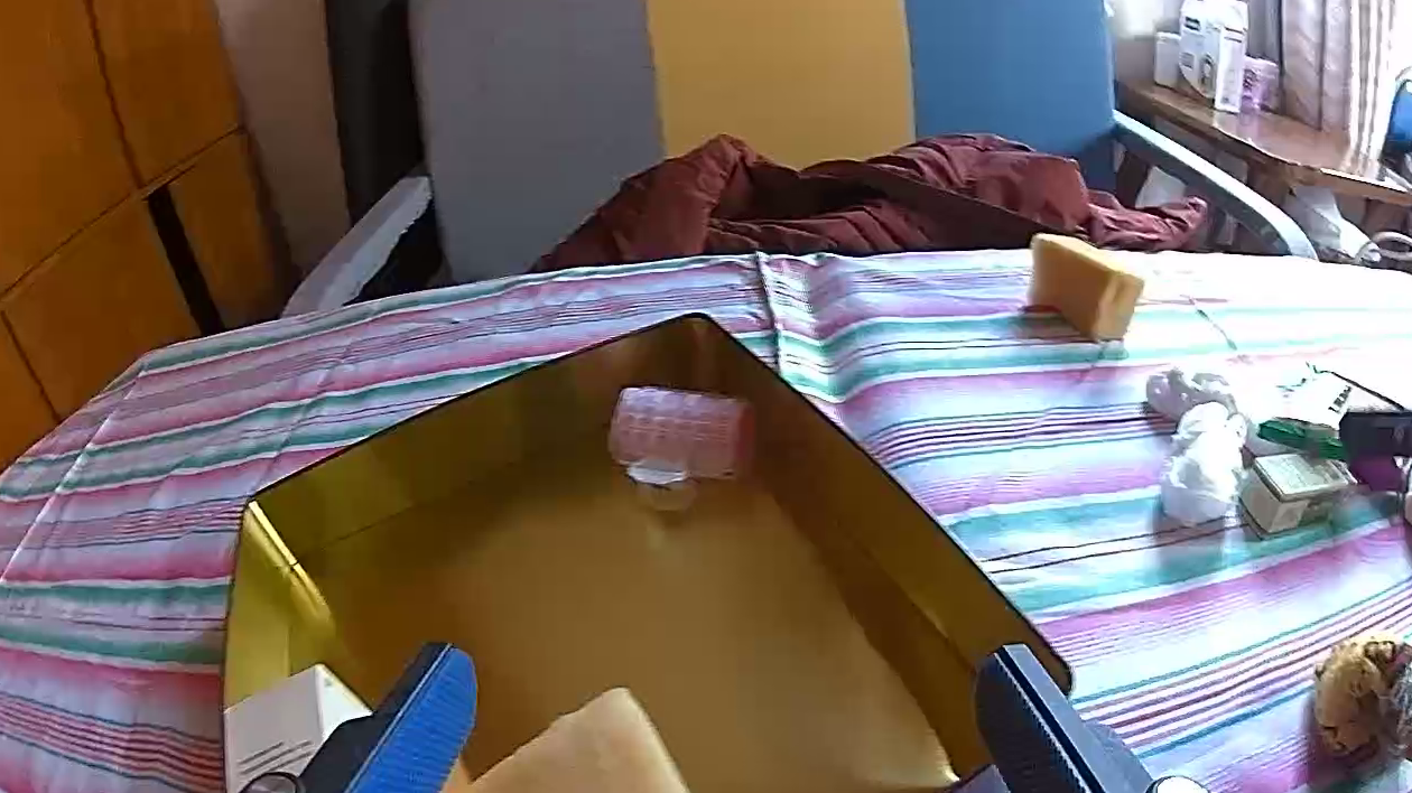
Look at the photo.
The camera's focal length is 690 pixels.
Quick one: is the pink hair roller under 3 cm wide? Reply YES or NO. NO
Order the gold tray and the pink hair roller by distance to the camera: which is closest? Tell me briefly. The gold tray is the nearer one.
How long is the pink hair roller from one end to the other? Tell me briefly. Around 7.0 cm long.
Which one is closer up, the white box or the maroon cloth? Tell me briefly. It looks like the white box is nearer.
